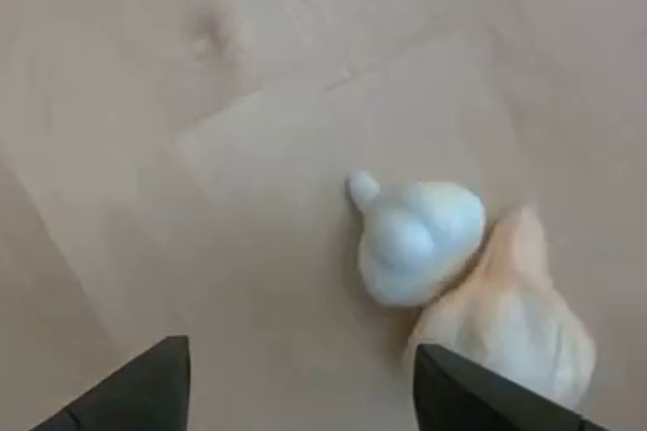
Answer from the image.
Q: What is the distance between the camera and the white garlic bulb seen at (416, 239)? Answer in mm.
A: I'd estimate 145 mm.
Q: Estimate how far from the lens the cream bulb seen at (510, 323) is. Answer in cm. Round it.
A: Approximately 14 cm.
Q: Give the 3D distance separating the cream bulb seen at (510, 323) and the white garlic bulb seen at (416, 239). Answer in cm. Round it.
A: Looks like 3 cm.
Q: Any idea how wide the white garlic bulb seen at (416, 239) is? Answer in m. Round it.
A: Best guess: 0.03 m.
